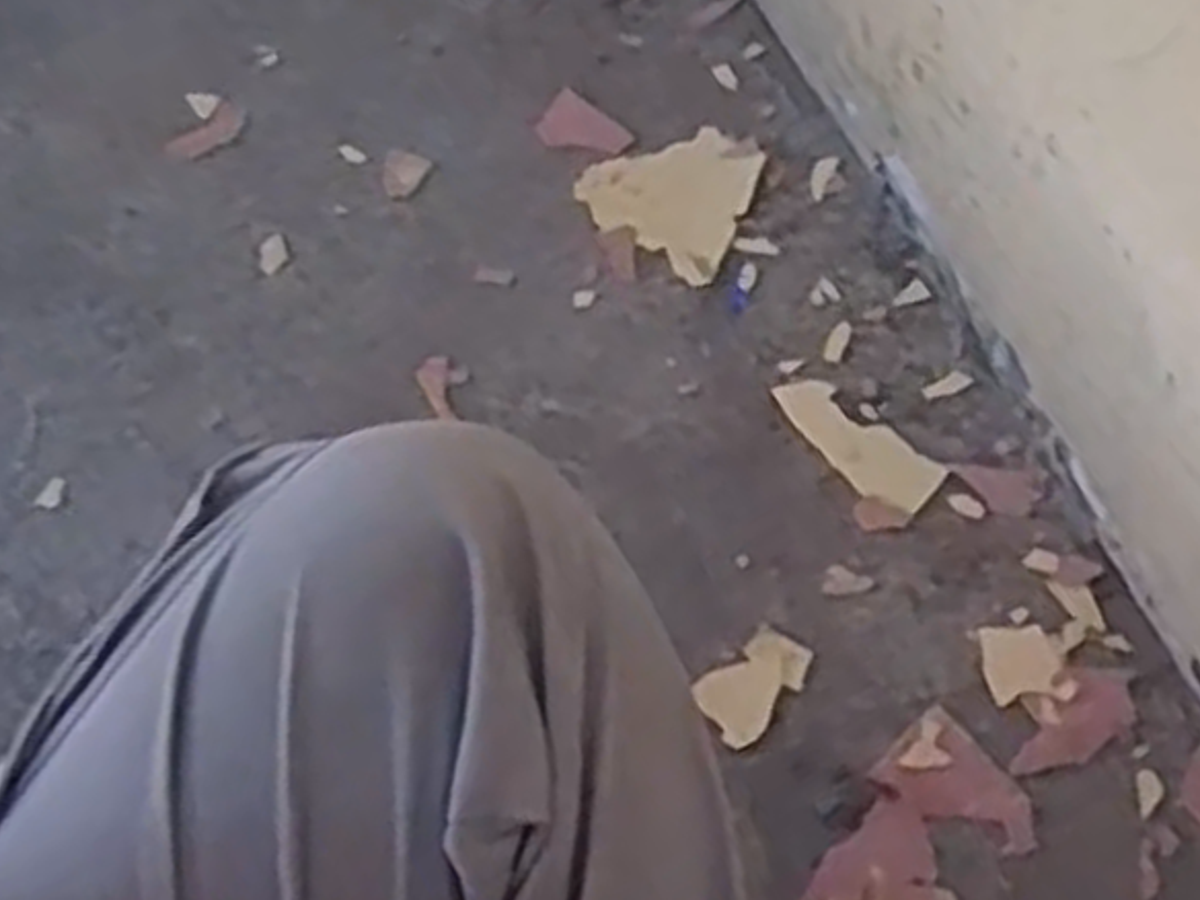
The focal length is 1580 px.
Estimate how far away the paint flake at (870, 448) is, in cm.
73.6
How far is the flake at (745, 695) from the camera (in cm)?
69.2
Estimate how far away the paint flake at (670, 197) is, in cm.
79.1
